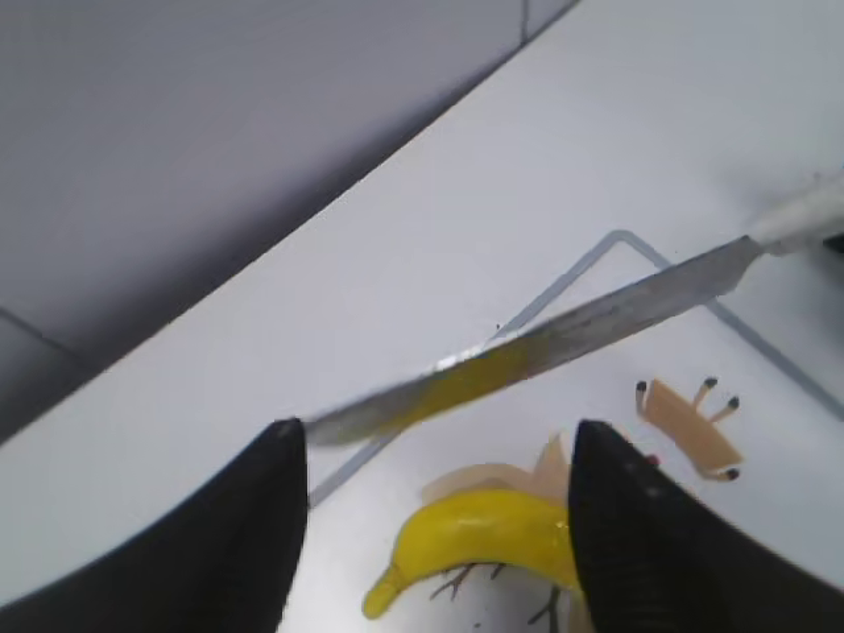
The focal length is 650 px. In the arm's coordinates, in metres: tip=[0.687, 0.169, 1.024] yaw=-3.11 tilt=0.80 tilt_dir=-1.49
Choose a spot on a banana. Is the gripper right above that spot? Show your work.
Banana: at (489, 540)
Going straight down, the gripper lands at: (454, 557)
Offset right in the image ≈ 0.017 m
Offset up in the image ≈ 0.007 m
Image right, in the arm's axes = (cos(yaw), sin(yaw)) = (cos(-3.11), sin(-3.11)) = (-1.000, -0.032)
Image up, in the arm's axes = (-sin(yaw), cos(yaw)) = (0.032, -1.000)
Move = offset right · image right + offset up · image up = 0.017 · (-1.000, -0.032) + 0.007 · (0.032, -1.000) = (-0.017, -0.008) m
New position = tip + move = (0.687, 0.169) + (-0.017, -0.008) = (0.670, 0.161) m
Distance to move = √((-0.017)² + (-0.008)²) = 0.019 m
Lined up (within 0.02 m)? 0.019 < 0.02, so yes
